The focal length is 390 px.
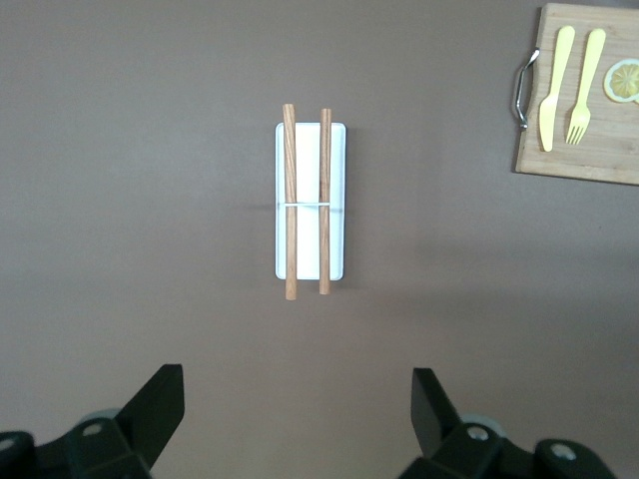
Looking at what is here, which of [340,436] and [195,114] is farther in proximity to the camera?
[340,436]

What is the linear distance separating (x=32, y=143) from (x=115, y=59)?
0.620 ft

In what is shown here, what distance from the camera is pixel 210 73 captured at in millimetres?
587

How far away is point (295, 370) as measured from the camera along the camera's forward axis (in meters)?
0.636

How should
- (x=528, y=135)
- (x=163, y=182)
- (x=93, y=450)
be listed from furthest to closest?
(x=163, y=182), (x=528, y=135), (x=93, y=450)

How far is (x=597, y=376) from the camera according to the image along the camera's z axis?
2.030 ft

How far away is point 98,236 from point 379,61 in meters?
0.521

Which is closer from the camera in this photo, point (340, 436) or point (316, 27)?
point (316, 27)

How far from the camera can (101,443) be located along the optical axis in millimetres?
106

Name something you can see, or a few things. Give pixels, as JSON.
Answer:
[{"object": "white tray", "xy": [311, 200]}]

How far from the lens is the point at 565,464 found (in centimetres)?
9.2

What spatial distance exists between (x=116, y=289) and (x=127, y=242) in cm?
8.1

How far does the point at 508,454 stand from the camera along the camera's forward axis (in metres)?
0.102

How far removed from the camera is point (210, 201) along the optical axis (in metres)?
0.610

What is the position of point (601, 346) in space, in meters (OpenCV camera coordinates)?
(0.446, 0.165, 0.613)

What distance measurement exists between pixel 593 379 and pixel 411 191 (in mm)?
426

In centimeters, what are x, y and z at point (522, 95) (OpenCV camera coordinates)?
(29.9, -22.2, 57.4)

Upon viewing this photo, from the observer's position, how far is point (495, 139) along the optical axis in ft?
1.915
